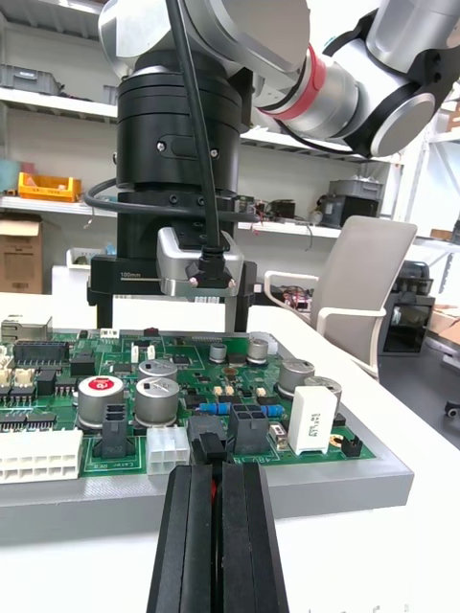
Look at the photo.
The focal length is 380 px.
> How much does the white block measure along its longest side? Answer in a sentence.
My estimate is 0.029 m.
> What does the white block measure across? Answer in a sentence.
I'd put it at 0.017 m.
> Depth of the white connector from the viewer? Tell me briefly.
Approximately 0.139 m.
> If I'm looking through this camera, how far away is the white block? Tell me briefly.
About 0.156 m from the camera.
